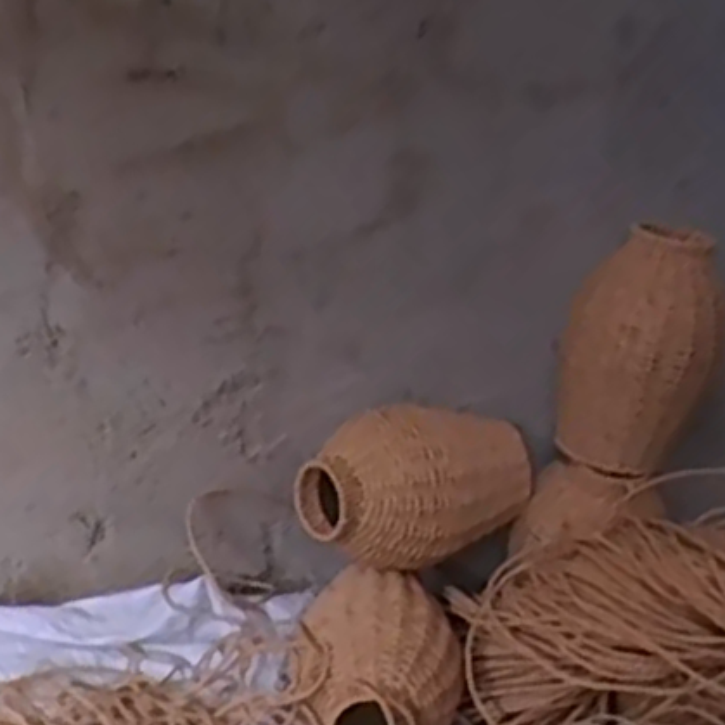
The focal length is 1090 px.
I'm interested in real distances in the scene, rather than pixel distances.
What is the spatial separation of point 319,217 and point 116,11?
0.306 metres

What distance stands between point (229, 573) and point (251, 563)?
1.27 inches

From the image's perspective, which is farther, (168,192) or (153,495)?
(153,495)

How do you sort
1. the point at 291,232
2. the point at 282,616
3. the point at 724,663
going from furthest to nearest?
the point at 282,616, the point at 291,232, the point at 724,663

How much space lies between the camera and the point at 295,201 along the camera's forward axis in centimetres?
115.2

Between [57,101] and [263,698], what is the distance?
631 millimetres

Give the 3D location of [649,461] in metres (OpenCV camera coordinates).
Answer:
(0.351, 0.122, 1.350)

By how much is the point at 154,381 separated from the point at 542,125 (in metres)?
0.511

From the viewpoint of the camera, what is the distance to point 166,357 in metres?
1.179

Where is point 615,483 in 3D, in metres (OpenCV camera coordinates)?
(0.300, 0.145, 1.309)

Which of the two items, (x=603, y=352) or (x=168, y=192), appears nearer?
(x=168, y=192)

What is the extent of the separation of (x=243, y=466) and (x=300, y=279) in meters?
0.245

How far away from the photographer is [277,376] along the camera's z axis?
4.091 ft

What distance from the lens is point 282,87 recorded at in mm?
1075

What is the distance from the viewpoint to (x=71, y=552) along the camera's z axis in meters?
1.269

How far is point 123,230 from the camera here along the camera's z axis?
1077 mm

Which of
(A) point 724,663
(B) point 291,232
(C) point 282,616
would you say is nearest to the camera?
(A) point 724,663

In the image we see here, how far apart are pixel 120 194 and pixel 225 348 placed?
218mm

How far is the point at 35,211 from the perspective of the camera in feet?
3.398

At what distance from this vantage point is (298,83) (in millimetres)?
1079

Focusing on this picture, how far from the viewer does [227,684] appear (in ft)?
3.999

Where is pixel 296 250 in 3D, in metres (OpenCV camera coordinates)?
(-0.071, -0.120, 1.183)
